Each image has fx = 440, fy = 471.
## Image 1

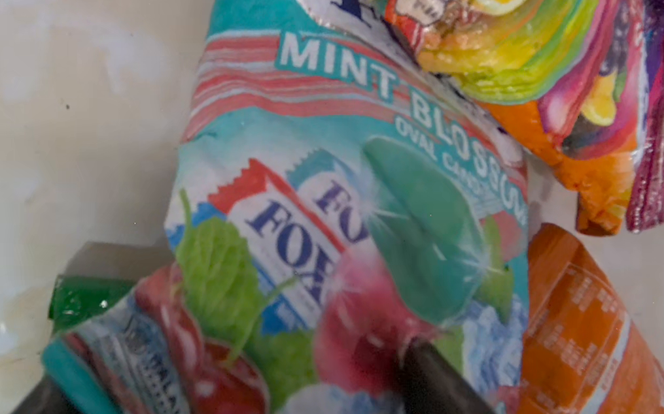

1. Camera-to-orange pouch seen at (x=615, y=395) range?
18.4 centimetres
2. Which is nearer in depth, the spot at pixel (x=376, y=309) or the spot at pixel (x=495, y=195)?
the spot at pixel (x=376, y=309)
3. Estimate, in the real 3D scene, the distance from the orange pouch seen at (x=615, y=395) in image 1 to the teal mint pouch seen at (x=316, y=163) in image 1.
14.6 centimetres
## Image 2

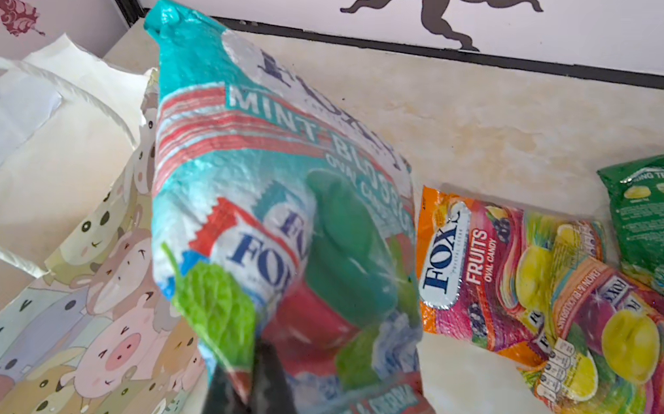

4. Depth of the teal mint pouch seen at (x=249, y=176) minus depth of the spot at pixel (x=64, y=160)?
-24.4 centimetres
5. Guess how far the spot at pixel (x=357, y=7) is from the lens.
62.9 centimetres
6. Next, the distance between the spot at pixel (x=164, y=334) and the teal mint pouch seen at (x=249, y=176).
26.5 centimetres
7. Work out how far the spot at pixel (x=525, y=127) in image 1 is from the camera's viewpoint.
13.8 centimetres
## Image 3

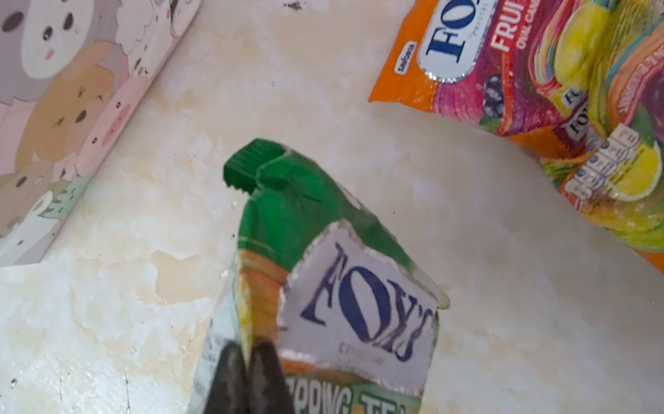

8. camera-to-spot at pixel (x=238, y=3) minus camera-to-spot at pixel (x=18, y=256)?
6.0 centimetres
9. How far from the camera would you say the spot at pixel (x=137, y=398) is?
26.6 centimetres
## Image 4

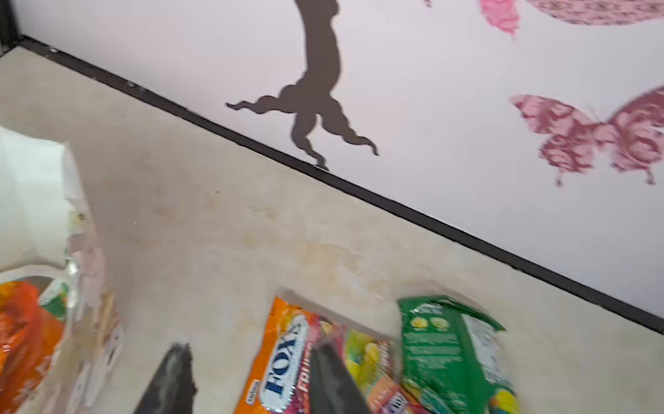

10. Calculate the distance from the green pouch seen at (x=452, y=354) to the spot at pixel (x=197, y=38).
52.1 centimetres
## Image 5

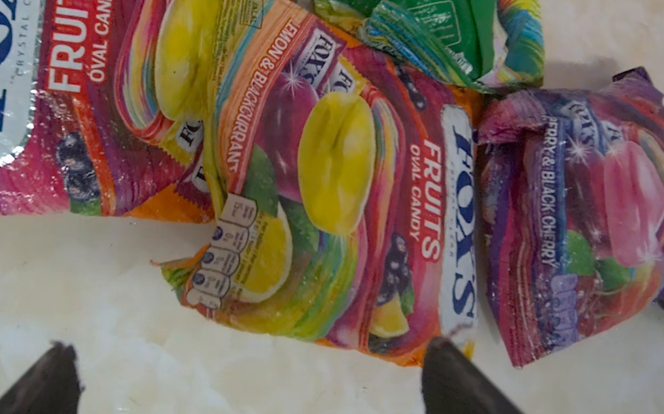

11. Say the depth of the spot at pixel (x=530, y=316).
23.1 centimetres
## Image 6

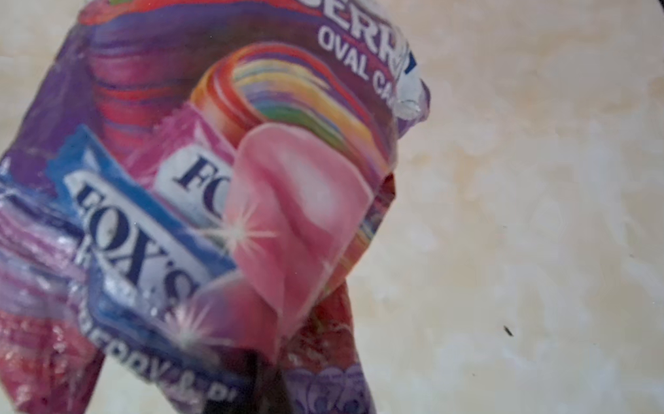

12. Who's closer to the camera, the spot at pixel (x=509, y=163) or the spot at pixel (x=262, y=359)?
the spot at pixel (x=262, y=359)
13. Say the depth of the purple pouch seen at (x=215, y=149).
7.0 centimetres
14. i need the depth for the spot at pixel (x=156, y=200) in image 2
9.5 centimetres
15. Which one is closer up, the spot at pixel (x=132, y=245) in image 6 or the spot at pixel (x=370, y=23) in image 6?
the spot at pixel (x=132, y=245) in image 6
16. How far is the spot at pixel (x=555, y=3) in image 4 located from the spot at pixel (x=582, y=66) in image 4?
8.0 centimetres
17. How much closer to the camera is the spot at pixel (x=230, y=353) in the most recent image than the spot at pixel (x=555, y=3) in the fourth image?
42.4 centimetres
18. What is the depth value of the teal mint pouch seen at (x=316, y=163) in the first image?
9.7 centimetres
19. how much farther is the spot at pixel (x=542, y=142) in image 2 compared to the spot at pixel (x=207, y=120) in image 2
41.1 centimetres
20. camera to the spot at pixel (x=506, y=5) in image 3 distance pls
27.2 centimetres
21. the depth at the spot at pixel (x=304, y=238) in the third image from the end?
63.2 centimetres
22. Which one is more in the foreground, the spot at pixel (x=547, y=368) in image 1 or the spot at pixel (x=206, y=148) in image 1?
the spot at pixel (x=206, y=148) in image 1
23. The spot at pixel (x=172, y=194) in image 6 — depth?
6.7 centimetres
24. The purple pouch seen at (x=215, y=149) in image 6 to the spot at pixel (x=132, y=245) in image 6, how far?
1.9 centimetres
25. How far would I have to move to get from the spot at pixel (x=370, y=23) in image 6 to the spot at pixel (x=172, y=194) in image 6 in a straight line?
6.0 centimetres
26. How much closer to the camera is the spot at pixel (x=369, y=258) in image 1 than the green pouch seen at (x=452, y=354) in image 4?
45.9 centimetres
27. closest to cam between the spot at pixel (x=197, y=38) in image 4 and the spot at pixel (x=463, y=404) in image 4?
the spot at pixel (x=463, y=404) in image 4
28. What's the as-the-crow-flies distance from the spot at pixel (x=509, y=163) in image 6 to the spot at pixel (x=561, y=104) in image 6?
5.9 centimetres
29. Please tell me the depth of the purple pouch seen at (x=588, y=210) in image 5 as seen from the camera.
22.0 centimetres
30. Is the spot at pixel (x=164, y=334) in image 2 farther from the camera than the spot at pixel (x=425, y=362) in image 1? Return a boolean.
true
